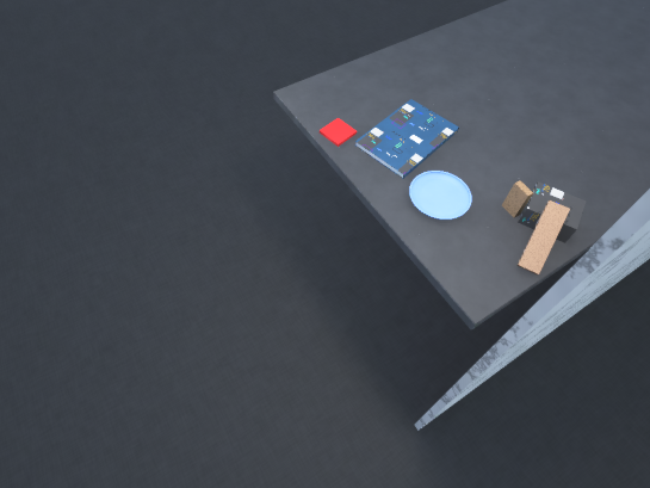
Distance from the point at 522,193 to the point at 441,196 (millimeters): 171
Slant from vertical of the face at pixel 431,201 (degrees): 90
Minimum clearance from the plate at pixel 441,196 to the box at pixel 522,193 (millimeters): 71
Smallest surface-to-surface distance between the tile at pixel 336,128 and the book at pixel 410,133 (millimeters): 25
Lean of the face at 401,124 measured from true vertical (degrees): 90
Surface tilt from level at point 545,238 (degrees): 26
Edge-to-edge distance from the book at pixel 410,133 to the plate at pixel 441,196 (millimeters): 23
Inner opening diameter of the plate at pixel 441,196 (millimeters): 134
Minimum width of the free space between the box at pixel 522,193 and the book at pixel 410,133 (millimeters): 208
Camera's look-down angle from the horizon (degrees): 58
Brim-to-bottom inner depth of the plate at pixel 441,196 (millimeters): 10
